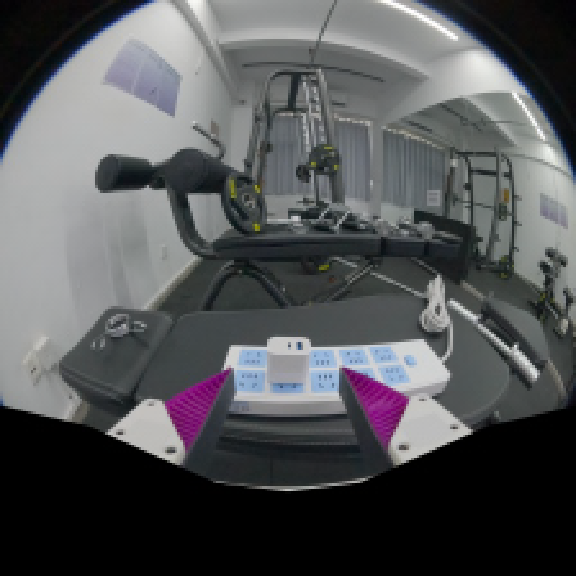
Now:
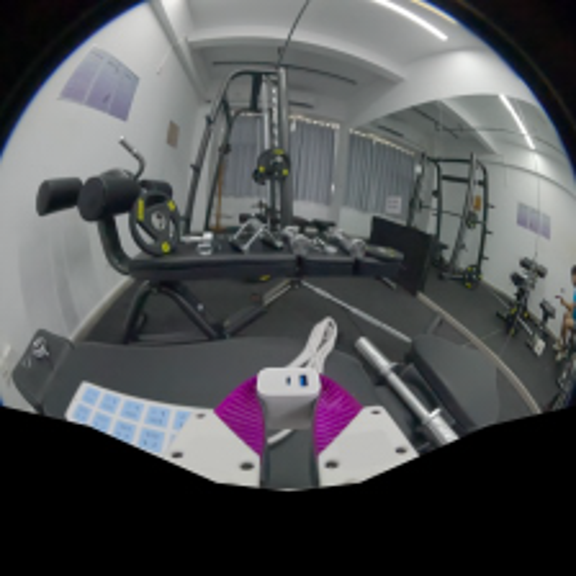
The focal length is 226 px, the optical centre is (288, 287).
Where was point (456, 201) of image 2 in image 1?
[486, 194]
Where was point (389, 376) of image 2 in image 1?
[478, 326]
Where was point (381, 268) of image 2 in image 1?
[445, 250]
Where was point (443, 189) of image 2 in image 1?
[473, 181]
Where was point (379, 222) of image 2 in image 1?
[420, 214]
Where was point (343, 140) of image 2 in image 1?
[377, 136]
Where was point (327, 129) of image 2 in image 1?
[361, 127]
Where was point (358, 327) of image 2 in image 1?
hidden
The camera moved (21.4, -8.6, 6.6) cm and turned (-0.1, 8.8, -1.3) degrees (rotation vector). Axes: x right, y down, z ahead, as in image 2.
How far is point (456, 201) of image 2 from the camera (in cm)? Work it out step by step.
In image 1: (486, 194)
Lens distortion: too large to triangulate
Depth ≈ 354.9 cm
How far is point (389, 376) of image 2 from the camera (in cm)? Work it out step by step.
In image 1: (478, 326)
Lens distortion: too large to triangulate
Depth ≈ 44.7 cm
